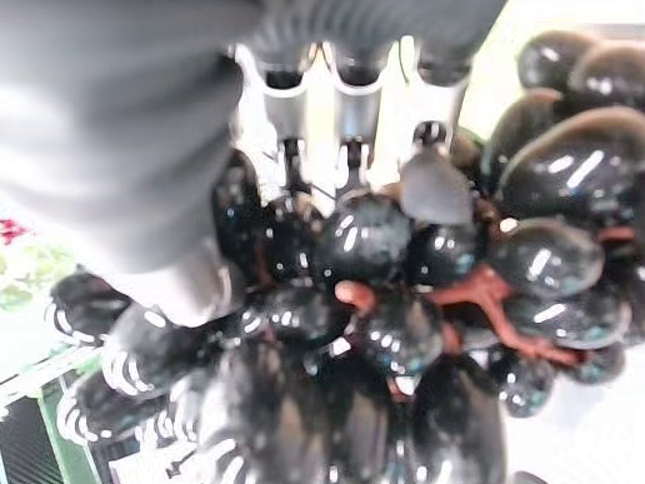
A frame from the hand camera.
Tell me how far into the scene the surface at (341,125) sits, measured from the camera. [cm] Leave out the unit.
12.6
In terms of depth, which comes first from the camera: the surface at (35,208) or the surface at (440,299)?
surface at (35,208)
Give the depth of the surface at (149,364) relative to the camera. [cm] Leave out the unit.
7.9
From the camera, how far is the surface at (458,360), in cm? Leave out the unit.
8.6
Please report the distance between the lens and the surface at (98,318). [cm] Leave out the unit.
9.4
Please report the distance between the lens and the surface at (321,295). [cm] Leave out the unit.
8.3
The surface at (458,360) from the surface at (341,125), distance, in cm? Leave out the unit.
7.8
